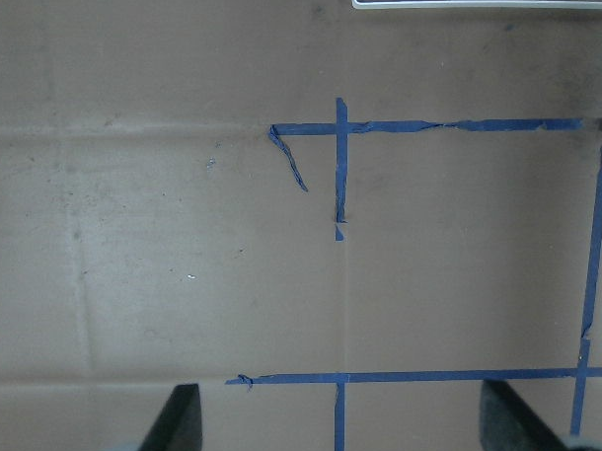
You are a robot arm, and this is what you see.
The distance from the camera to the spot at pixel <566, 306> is 44.0 centimeters.
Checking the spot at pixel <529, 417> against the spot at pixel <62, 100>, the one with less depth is the spot at pixel <529, 417>.
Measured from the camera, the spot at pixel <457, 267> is 43.2 centimeters away.
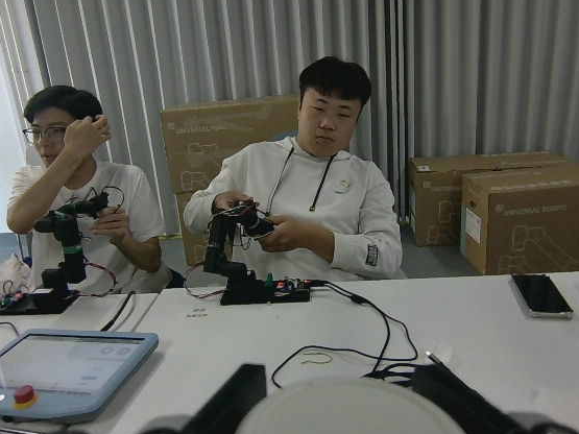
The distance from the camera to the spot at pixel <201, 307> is 106.6 centimeters.
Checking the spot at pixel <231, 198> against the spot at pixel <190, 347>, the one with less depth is the spot at pixel <190, 347>.
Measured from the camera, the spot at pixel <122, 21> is 296.3 centimeters away.
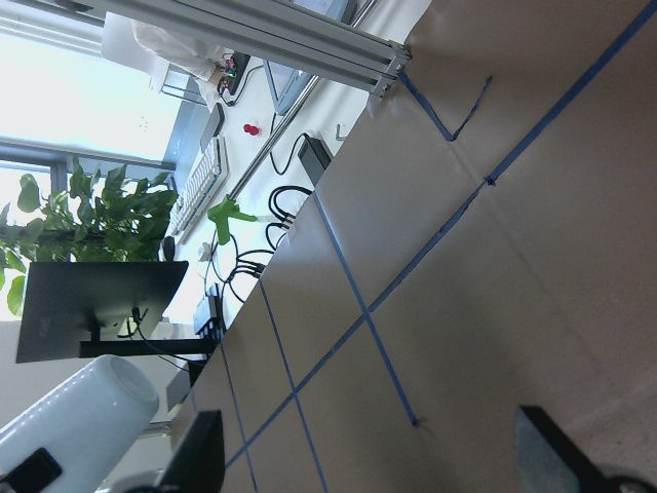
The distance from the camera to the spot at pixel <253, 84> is 122.0 centimeters.
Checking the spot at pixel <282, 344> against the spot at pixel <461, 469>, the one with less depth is the spot at pixel <461, 469>.
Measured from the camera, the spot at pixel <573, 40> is 42.2 centimeters away.
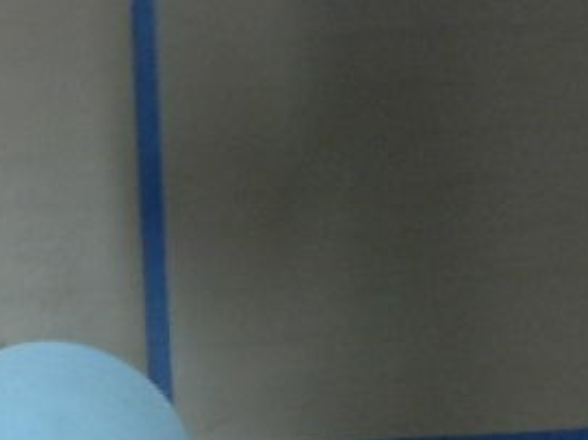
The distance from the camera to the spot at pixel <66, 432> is 15.1 centimeters.
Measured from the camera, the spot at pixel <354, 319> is 42.6 centimeters away.
